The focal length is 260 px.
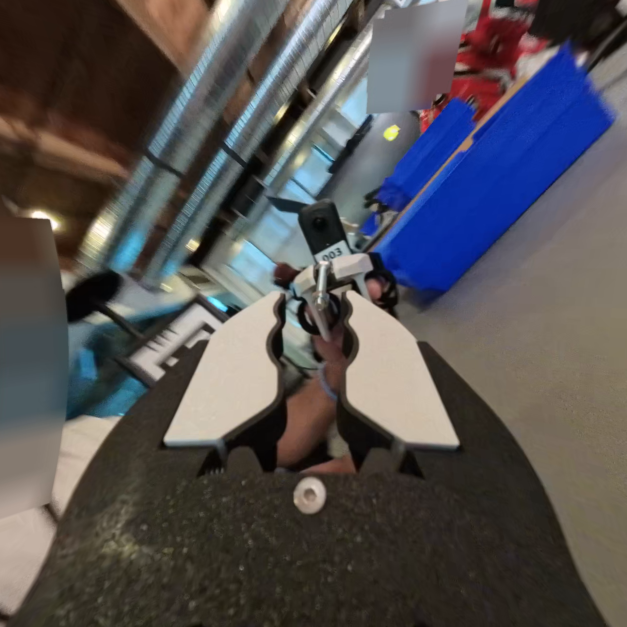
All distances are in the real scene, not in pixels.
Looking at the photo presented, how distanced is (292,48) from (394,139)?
160.7 cm

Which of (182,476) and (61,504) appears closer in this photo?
(182,476)

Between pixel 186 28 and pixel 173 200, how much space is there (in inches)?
67.05

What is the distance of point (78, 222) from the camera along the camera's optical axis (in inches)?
115.29

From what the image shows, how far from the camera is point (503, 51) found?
94.0cm

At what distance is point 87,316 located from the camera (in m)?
1.597

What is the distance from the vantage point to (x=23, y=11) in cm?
165.1

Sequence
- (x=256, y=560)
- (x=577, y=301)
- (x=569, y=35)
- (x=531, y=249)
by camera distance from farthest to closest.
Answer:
(x=569, y=35)
(x=531, y=249)
(x=577, y=301)
(x=256, y=560)

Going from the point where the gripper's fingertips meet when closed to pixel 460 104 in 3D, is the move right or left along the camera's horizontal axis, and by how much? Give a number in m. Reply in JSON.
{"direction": "right", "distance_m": 0.413}

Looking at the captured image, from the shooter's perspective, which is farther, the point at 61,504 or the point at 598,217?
the point at 61,504

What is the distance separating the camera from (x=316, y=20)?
2733mm

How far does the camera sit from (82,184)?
2.689 meters

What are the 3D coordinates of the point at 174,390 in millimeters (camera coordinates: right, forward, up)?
(-39, 74, -22)

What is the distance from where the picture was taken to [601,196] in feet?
0.735

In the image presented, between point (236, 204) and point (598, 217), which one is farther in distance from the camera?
point (236, 204)

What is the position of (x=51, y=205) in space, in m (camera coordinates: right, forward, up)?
(-2.576, 2.586, 1.064)

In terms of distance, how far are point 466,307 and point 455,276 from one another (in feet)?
0.271

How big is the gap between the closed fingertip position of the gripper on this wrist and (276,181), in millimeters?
4933

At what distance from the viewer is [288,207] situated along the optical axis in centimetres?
136.8

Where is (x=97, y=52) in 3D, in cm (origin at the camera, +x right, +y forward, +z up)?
(-169.8, 207.1, 205.8)

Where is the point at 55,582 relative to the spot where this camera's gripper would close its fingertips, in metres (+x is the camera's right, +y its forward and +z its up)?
(-0.041, -0.101, -0.053)

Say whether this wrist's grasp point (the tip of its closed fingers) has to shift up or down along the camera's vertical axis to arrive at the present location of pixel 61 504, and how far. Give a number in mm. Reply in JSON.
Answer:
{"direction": "down", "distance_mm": 208}

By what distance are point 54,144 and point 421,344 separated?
10.837 ft

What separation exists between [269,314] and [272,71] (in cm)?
380.3

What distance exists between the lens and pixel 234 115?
3.287 metres

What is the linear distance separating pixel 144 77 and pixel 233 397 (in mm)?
3602

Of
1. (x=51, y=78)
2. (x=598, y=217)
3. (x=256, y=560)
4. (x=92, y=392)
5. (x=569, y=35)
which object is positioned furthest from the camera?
(x=92, y=392)
